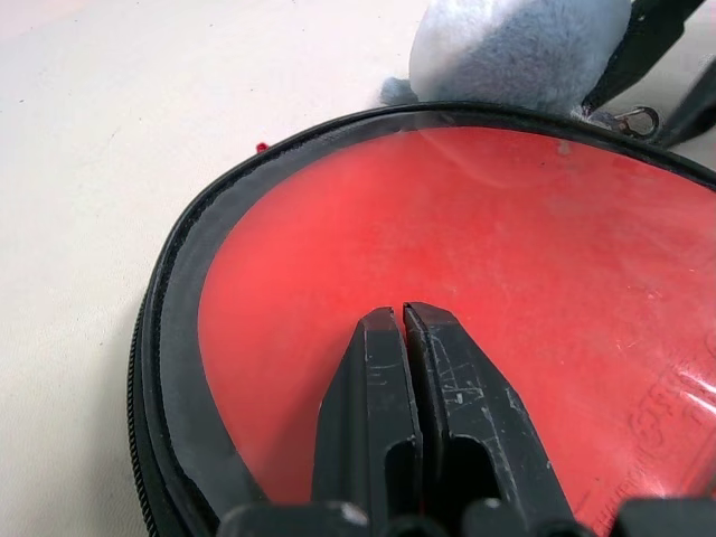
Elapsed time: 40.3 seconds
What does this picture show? A closed black gripper is over a rounded red item with a black zippered edge on a pale surface, with a fuzzy blue-grey object and another set of dark gripper-like fingers near the top.
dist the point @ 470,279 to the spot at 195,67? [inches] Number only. 9.1
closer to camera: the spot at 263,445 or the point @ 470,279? spot at 263,445
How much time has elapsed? The elapsed time is 40.3 seconds.
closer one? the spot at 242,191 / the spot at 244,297 spot at 244,297
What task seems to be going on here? It looks like a robot is handling objects on a table, but the exact task isn't clear from this one photo.
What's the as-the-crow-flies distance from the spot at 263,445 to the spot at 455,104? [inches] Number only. 5.3
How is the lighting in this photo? The scene is brightly lit, with some shiny glare on the red surface at the right.
